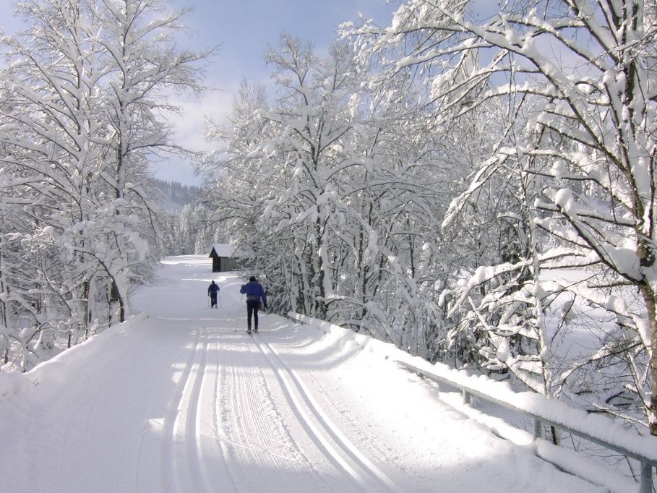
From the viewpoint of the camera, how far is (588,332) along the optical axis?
22.5ft

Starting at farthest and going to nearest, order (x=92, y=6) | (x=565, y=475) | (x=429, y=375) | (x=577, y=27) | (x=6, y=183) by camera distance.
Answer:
(x=92, y=6)
(x=6, y=183)
(x=429, y=375)
(x=577, y=27)
(x=565, y=475)

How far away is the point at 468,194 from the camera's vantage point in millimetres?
5411

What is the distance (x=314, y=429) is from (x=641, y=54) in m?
4.74

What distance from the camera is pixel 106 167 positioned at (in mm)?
17548

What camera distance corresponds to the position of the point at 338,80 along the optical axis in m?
15.6

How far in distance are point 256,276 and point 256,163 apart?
8.89 meters

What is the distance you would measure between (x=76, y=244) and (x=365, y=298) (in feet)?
31.4

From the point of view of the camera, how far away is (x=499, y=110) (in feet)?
23.2

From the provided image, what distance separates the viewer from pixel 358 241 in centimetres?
1588

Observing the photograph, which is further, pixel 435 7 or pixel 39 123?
pixel 39 123

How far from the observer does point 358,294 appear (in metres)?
15.6

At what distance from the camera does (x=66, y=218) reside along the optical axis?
1392cm

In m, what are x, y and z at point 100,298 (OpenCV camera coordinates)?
(-12.36, 2.84, 24.33)

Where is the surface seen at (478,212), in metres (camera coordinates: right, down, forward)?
(2.22, -0.50, 6.68)

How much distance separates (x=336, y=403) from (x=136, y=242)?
856cm

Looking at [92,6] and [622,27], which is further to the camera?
[92,6]

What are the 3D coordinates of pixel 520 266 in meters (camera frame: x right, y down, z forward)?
(2.26, 0.23, 5.32)

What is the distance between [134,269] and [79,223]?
24.3 feet

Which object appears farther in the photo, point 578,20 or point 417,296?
point 417,296

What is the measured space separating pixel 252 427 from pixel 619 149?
4.71 m

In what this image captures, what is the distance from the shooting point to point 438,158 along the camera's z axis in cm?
1560

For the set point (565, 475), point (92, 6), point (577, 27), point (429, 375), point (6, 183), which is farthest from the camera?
point (92, 6)
